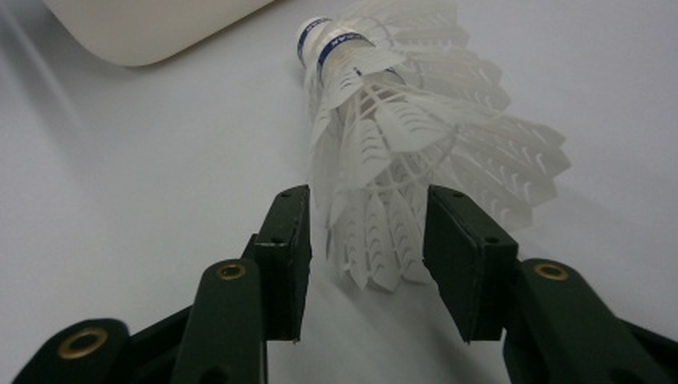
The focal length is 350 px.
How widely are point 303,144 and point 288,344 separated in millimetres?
80

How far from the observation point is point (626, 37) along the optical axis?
0.17 m

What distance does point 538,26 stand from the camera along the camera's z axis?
17.8 cm

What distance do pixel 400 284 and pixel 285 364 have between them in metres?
0.04

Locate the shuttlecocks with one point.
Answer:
(400, 136)

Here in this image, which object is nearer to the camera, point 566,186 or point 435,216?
point 435,216

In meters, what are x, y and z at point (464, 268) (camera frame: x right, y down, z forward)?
(0.026, 0.016, 0.073)

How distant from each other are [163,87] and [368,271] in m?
0.15

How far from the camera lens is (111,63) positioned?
0.20 m

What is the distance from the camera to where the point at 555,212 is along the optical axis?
0.12 metres

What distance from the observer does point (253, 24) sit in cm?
20.7

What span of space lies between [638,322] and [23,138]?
0.26m

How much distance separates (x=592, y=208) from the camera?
12.0 centimetres

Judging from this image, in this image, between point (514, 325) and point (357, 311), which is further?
point (357, 311)

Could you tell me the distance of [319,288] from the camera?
0.372ft

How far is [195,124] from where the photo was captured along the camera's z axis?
0.16 metres

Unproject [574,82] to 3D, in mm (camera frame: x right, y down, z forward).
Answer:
(105, -49, 154)
